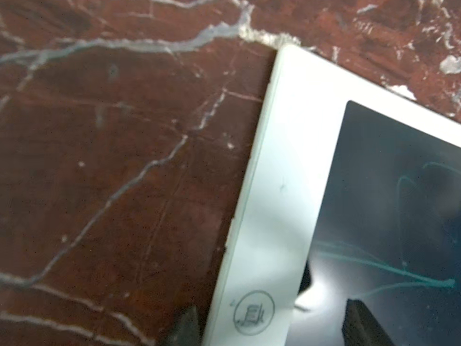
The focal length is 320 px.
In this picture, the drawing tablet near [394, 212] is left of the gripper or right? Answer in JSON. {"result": "right"}
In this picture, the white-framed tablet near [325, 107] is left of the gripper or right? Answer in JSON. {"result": "right"}
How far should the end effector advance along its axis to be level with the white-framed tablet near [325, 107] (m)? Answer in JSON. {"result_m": 0.036}
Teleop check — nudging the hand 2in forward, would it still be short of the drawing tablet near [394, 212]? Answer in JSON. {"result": false}
